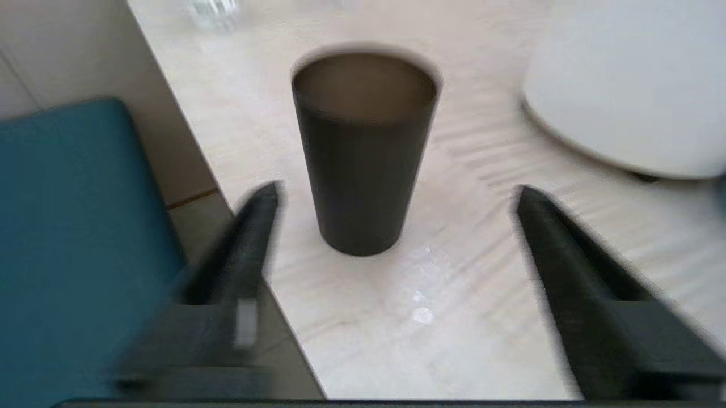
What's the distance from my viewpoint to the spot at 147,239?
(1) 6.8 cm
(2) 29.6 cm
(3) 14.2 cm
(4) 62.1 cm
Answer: 4
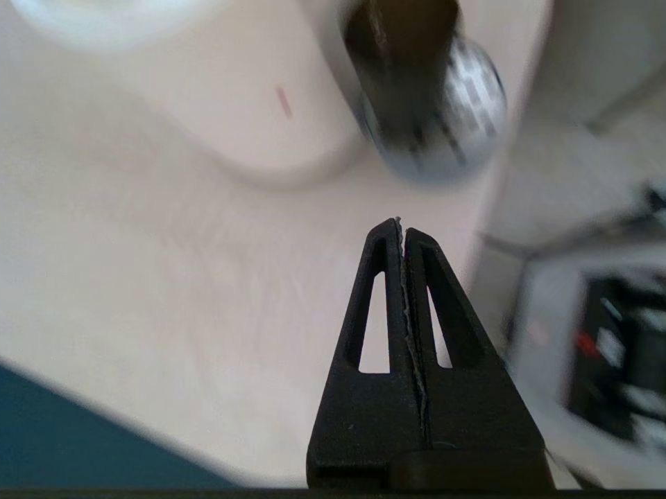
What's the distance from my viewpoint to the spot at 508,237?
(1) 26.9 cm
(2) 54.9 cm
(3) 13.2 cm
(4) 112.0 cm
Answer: 4
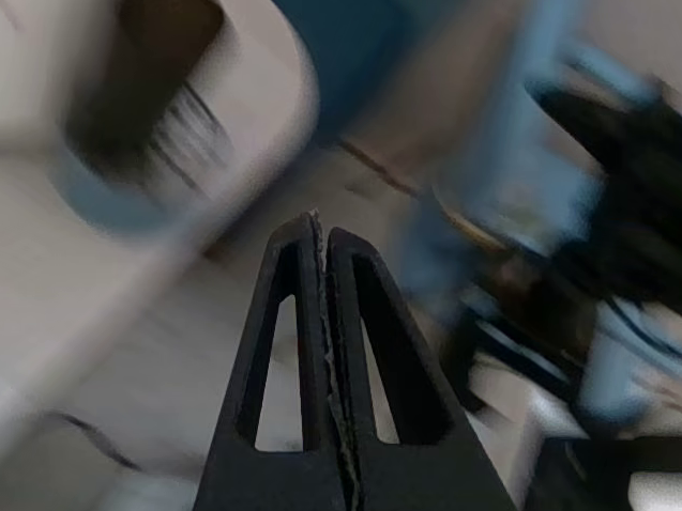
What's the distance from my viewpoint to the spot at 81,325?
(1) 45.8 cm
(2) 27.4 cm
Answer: 1
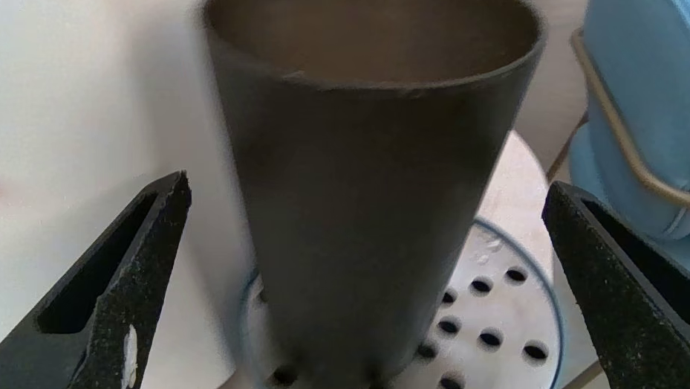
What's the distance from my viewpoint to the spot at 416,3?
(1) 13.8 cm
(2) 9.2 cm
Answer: 1
